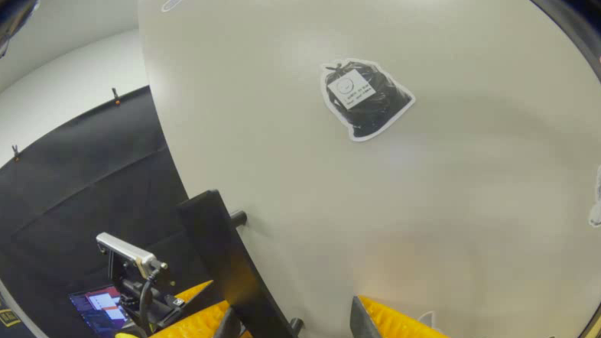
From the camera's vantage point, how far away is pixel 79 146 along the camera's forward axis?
0.952 metres

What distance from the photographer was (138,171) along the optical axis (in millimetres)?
1148

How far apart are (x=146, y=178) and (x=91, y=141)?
16.83 inches

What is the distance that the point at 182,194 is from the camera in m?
1.156

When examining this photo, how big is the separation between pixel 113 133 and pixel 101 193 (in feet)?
1.298

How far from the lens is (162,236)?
42.94 inches

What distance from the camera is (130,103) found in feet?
3.907

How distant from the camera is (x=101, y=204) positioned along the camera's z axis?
3.098 ft

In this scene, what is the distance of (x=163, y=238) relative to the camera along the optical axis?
3.572 feet

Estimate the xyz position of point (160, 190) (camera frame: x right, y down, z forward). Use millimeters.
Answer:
(-740, 91, 1191)

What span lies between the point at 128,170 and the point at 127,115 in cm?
37.2

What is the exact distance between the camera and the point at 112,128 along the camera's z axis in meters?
1.117

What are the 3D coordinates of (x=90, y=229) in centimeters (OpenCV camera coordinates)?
(-99.8, 25.5, 85.7)

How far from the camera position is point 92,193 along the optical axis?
93.2 centimetres

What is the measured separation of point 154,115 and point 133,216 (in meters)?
0.627

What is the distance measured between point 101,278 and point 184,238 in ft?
1.700

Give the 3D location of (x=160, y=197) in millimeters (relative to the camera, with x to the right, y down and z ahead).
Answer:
(-733, 136, 1174)
